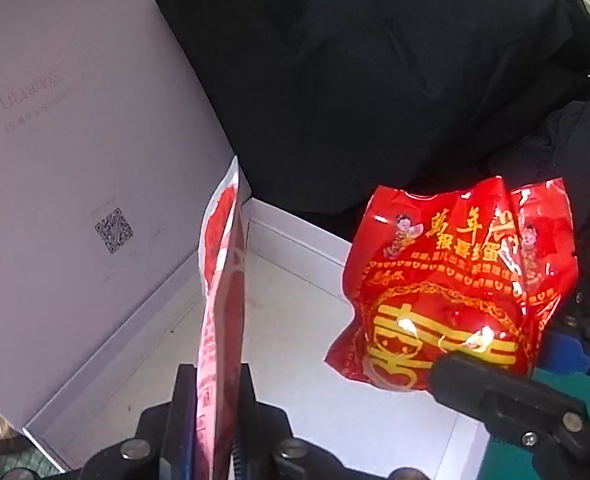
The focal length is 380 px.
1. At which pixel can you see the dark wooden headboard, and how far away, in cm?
I can't tell, because I don't see any dark wooden headboard.
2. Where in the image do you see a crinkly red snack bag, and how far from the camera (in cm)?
column 460, row 292, 12 cm
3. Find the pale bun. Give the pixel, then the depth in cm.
There isn't a pale bun in this view.
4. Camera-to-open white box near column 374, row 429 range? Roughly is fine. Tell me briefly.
Around 23 cm.
